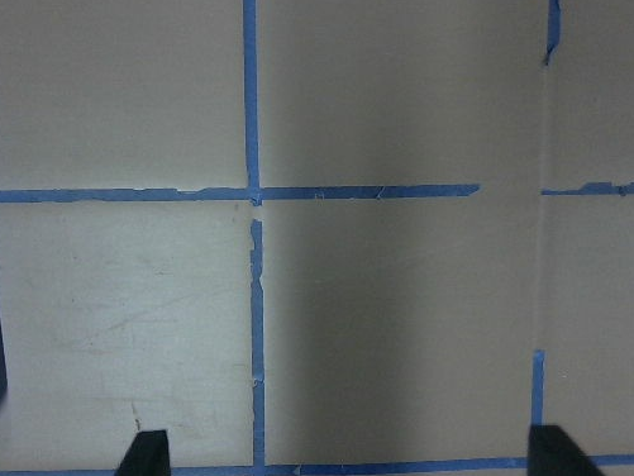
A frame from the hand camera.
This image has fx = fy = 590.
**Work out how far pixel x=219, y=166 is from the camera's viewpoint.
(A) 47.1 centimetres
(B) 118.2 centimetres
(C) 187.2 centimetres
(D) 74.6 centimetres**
A

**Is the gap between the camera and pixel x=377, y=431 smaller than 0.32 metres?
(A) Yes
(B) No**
B

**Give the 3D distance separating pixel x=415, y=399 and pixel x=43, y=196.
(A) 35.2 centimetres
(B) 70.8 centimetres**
A

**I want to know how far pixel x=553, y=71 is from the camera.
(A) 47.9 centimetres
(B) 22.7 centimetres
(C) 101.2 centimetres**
A

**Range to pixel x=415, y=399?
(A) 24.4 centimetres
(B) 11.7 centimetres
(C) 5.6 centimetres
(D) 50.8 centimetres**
D

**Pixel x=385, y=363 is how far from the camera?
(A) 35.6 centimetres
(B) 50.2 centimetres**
B

